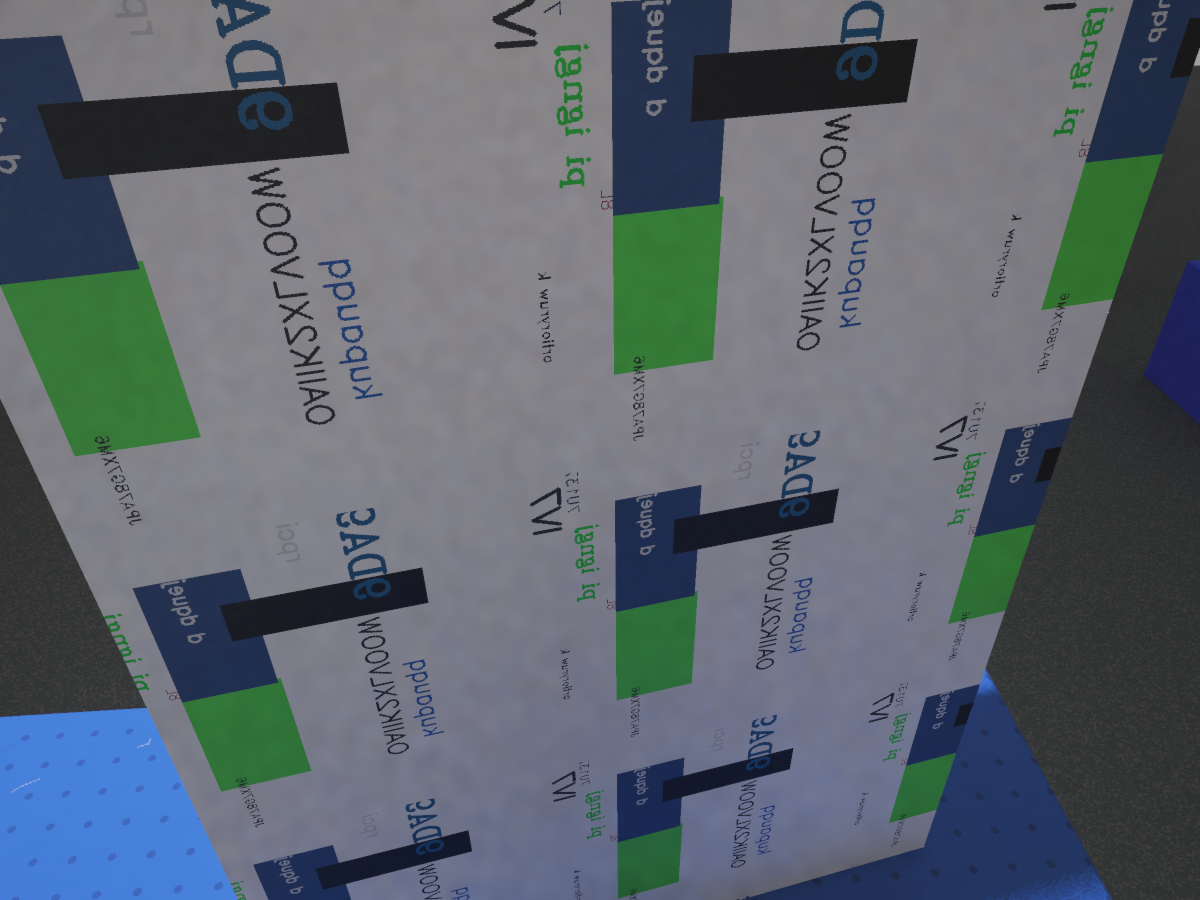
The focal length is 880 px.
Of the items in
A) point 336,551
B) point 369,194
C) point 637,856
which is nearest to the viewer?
point 369,194

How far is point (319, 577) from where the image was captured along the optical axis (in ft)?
0.55

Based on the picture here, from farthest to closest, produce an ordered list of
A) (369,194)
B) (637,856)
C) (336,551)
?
(637,856)
(336,551)
(369,194)

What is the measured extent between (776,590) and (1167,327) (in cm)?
203.4

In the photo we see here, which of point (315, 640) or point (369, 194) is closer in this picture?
point (369, 194)

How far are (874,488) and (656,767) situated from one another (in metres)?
0.10

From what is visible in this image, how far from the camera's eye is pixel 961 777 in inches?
12.63

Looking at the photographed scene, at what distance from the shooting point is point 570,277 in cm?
14.8

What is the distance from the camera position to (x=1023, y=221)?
0.544 ft

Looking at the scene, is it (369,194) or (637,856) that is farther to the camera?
(637,856)

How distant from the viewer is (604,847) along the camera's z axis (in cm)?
24.6

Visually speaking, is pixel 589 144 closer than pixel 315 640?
Yes

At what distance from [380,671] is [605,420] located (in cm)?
7.3

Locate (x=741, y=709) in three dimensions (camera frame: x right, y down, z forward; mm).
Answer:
(36, 67, 228)

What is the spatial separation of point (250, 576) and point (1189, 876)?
1229mm

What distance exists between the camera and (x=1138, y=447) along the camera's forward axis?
5.652 feet

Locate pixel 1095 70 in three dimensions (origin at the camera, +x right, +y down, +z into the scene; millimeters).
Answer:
(85, -65, 152)

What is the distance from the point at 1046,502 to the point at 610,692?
159.3 cm

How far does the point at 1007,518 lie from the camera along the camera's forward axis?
0.21 meters

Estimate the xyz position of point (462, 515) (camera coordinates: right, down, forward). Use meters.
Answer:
(-0.026, 0.013, 0.169)

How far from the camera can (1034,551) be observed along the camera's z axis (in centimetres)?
148.1

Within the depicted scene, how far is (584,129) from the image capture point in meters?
0.14
